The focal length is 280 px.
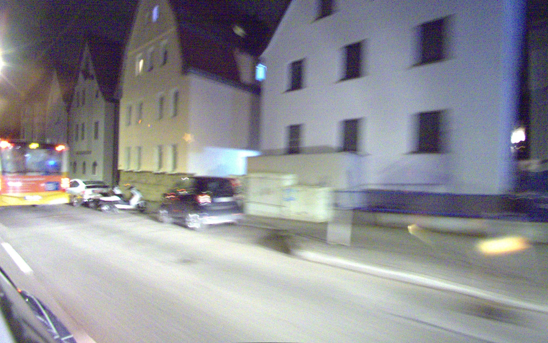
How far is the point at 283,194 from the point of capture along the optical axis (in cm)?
1001

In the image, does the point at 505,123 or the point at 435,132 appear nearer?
the point at 505,123

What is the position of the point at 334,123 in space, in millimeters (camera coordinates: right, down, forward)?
(2780, -1957, 12192)

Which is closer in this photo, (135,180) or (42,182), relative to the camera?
(42,182)

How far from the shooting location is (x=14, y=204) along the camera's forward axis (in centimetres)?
1105

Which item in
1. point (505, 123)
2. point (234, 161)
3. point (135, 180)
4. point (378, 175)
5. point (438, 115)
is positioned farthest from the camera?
point (135, 180)

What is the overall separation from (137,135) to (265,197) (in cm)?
1256

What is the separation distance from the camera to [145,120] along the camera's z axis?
18.2 m

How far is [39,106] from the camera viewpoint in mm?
40943

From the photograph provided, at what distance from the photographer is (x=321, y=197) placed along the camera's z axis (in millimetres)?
9018

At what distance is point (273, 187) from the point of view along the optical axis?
1038 cm

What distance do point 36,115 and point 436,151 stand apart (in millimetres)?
51321

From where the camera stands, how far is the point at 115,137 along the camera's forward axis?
77.8 ft

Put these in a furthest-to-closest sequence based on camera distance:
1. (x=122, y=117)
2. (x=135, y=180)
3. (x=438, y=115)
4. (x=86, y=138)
(x=86, y=138) > (x=122, y=117) > (x=135, y=180) > (x=438, y=115)

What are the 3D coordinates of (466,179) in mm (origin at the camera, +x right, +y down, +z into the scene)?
(6265, 292, 9064)

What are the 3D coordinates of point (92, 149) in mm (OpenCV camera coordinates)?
(-15478, -1734, 24834)

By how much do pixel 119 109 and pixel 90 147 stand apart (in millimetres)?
6317

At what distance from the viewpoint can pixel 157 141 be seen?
56.2 ft

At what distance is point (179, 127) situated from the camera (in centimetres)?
1558

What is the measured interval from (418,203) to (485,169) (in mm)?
2209

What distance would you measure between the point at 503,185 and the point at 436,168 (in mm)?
1807

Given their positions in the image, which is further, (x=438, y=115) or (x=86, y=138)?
(x=86, y=138)

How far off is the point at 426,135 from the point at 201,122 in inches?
427
